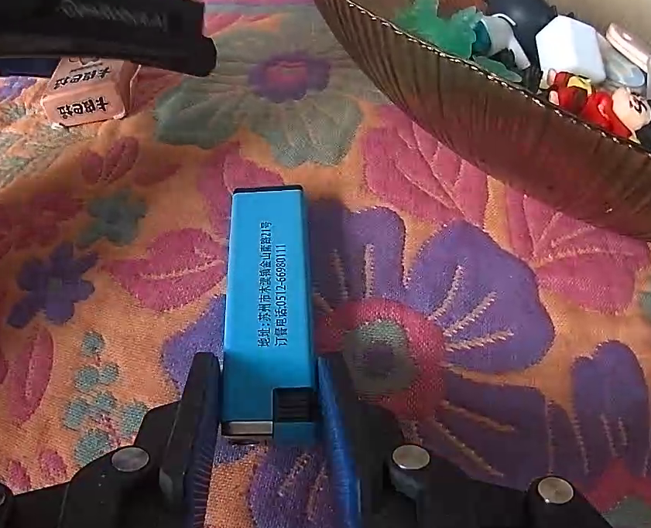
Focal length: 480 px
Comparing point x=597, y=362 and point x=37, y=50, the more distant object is point x=597, y=362.
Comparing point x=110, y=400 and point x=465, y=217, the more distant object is point x=465, y=217.
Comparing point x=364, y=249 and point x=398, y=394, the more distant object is point x=364, y=249.
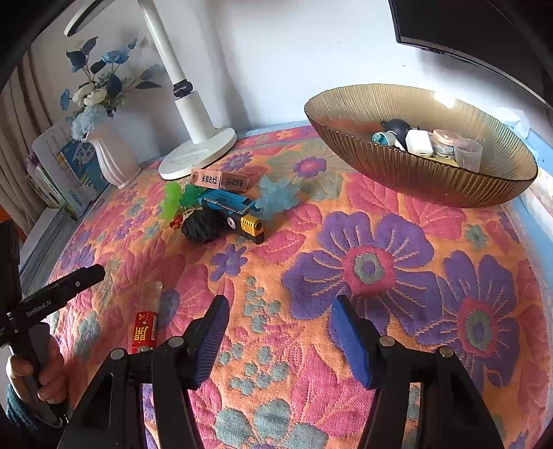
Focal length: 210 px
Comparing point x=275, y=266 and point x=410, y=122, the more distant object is point x=410, y=122.
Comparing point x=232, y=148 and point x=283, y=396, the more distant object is point x=232, y=148.
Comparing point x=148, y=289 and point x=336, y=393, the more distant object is point x=148, y=289.
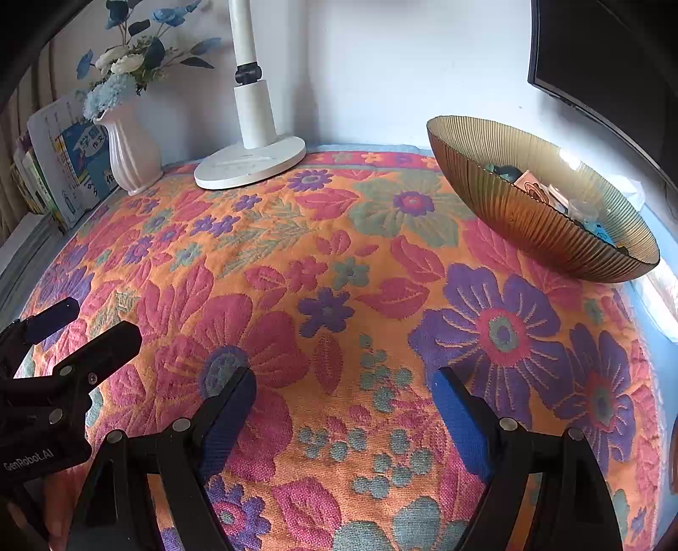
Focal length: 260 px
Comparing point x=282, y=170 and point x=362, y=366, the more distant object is point x=282, y=170.
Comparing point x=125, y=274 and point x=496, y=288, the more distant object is point x=125, y=274.
